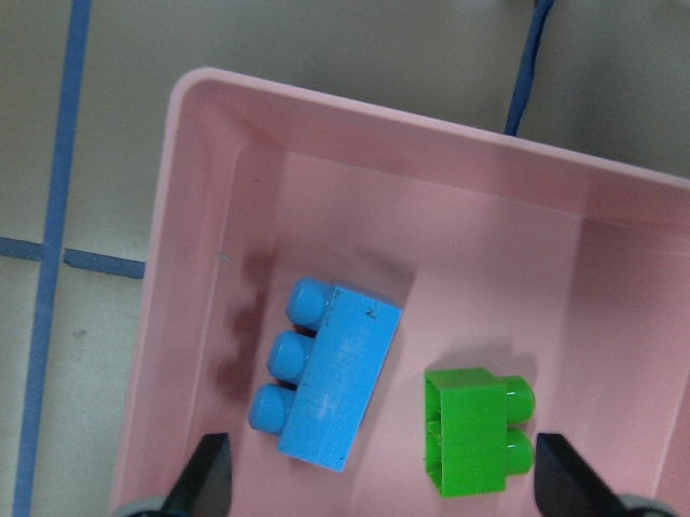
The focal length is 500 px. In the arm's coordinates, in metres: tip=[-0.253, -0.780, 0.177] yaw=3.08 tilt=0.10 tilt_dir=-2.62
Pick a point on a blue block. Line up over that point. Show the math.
Blue block: at (331, 368)
Spot straight below the gripper: (354, 352)
Gap right in the image ≈ -0.012 m
Gap up in the image ≈ -0.009 m
Image right, in the arm's axes = (cos(yaw), sin(yaw)) = (cos(3.08), sin(3.08)) = (-0.998, 0.062)
Image up, in the arm's axes = (-sin(yaw), cos(yaw)) = (-0.062, -0.998)
Move = gap right * image right + gap up * image up = -0.012 * (-0.998, 0.062) + (-0.009) * (-0.062, -0.998) = (0.013, 0.008) m
Target = tip + move = (-0.253, -0.780) + (0.013, 0.008) = (-0.240, -0.772) m
Length of the move = sqrt(0.013^2 + 0.008^2) = 0.015 m
Lined up to begin with (within 0.02 m)? 0.015 < 0.02, so yes
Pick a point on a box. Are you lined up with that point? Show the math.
Box: at (533, 261)
Spot straight below the gripper: (354, 352)
Gap right in the image ≈ 0.118 m
Gap up in the image ≈ 0.045 m
Image right, in the arm's axes = (cos(yaw), sin(yaw)) = (cos(3.08), sin(3.08)) = (-0.998, 0.062)
Image up, in the arm's axes = (-sin(yaw), cos(yaw)) = (-0.062, -0.998)
Move = gap right * image right + gap up * image up = 0.118 * (-0.998, 0.062) + 0.045 * (-0.062, -0.998) = (-0.121, -0.038) m
Target = tip + move = (-0.253, -0.780) + (-0.121, -0.038) = (-0.374, -0.818) m
Length of the move = sqrt((-0.121)^2 + (-0.038)^2) = 0.127 m
Lined up (within 0.02 m)? 0.127 >= 0.02, so no
